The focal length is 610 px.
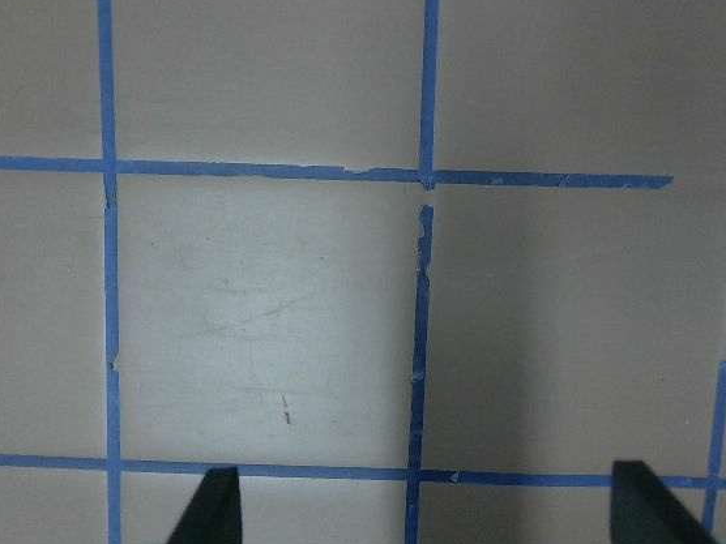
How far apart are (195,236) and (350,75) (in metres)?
0.170

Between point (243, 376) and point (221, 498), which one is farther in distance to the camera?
point (243, 376)

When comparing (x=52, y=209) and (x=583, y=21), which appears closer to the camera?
(x=583, y=21)

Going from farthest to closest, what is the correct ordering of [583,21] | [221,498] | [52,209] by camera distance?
[52,209] → [583,21] → [221,498]

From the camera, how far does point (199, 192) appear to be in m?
0.463

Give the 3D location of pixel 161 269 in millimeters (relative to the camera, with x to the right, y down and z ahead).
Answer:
(-156, -2, 472)

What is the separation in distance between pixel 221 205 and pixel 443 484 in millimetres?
284

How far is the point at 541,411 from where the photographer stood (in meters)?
0.481

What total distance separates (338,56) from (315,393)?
260 millimetres

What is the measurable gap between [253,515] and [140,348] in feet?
0.539

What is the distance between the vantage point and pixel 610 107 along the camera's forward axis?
44.6cm

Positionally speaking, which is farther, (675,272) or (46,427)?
(46,427)

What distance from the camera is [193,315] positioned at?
477 millimetres

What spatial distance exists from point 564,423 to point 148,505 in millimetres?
343

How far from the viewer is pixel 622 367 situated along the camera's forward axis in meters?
0.475

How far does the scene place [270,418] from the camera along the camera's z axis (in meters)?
0.487

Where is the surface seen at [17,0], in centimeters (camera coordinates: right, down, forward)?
(-25.5, -20.0, 44.6)

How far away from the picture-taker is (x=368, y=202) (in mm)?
461

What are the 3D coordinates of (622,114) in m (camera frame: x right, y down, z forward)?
(0.194, -0.118, 0.447)

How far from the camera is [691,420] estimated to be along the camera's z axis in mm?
479

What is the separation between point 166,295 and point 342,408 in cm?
16.5

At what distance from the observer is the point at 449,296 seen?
18.50 inches

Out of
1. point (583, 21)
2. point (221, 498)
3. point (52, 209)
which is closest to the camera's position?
point (221, 498)
